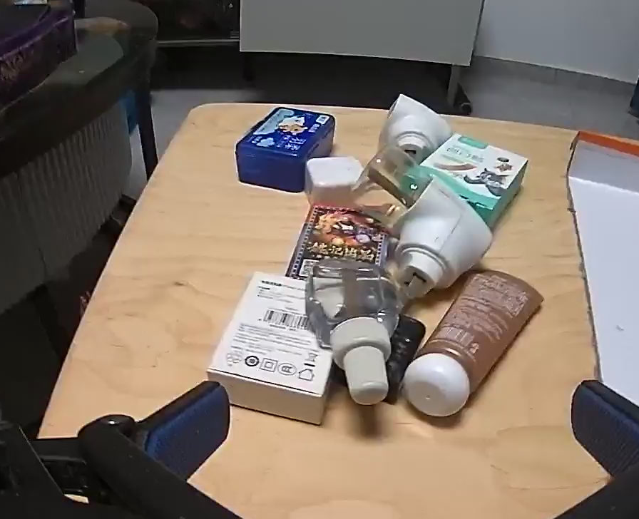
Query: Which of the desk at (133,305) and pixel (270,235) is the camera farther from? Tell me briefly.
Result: I think pixel (270,235).
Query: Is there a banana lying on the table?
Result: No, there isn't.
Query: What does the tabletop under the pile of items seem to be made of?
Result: It seems to be made of light-coloured wood or plywood.
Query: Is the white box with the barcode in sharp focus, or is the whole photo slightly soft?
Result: The whole photo is slightly soft, so the small print on the box is hard to read.
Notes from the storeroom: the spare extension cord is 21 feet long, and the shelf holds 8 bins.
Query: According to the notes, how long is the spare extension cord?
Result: The spare extension cord is 21 feet long.
